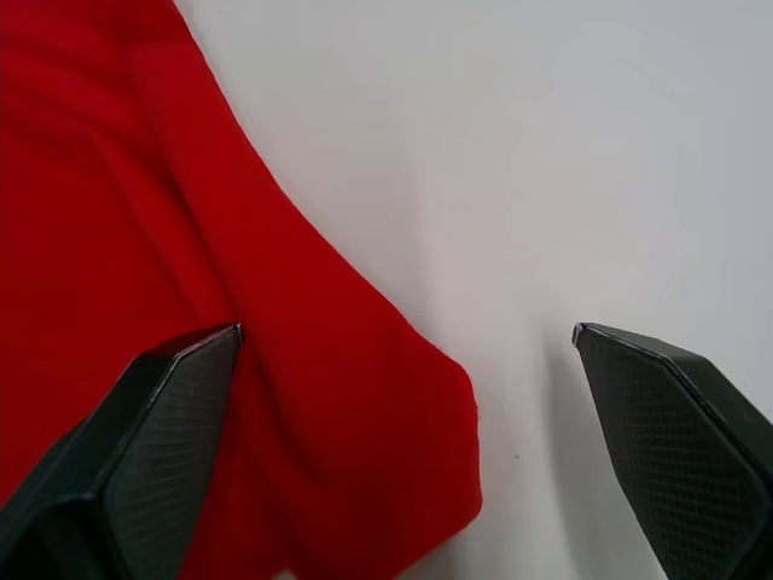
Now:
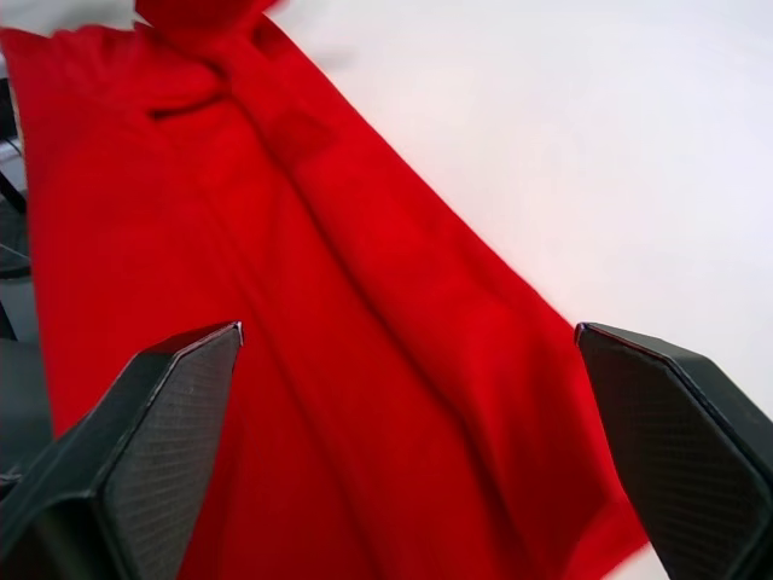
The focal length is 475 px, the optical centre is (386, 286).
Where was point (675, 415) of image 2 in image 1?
on the gripper
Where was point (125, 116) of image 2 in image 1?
out of view
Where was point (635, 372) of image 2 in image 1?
on the gripper
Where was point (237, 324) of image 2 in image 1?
on the gripper
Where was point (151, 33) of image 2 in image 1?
out of view
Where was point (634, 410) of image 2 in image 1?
on the gripper
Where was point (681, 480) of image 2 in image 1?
on the gripper
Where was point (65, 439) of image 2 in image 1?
on the gripper
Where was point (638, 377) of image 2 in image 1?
on the gripper
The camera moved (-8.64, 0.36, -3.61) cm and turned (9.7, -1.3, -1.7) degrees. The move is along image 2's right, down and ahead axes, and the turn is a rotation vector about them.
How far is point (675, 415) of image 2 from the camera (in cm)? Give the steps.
Same point in image 1: it moves with the camera, so can't triangulate
Depth by eye ≈ 6.8 cm
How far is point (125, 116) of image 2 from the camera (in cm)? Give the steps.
Same point in image 1: out of view, so can't triangulate
Depth by eye ≈ 22.4 cm
